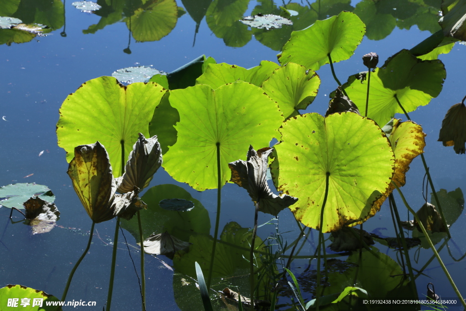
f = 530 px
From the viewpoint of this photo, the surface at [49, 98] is 293 cm away.
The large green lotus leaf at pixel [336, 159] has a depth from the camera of 193 cm.
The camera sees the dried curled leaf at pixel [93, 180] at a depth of 159 cm.
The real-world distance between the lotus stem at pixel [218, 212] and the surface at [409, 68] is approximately 107 cm.
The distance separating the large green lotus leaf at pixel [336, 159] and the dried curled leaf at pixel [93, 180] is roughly 86 cm.
